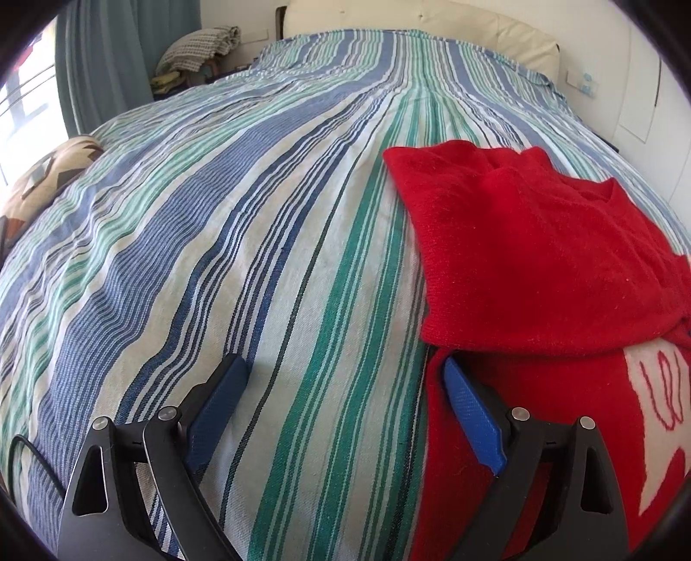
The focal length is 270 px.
nearest pick (the red knitted sweater at (x=539, y=258), the striped bed cover at (x=258, y=215)) = the red knitted sweater
distance between the spot at pixel (x=385, y=472) and the spot at pixel (x=189, y=96) = 97 centimeters
depth to the spot at pixel (x=385, y=472) = 7 centimeters
closer: the spot at pixel (x=356, y=311) or the spot at pixel (x=478, y=395) = the spot at pixel (x=478, y=395)
camera distance the spot at pixel (x=189, y=96) minus the spot at pixel (x=303, y=457) = 51 centimeters
the spot at pixel (x=381, y=264) depth = 12 centimeters
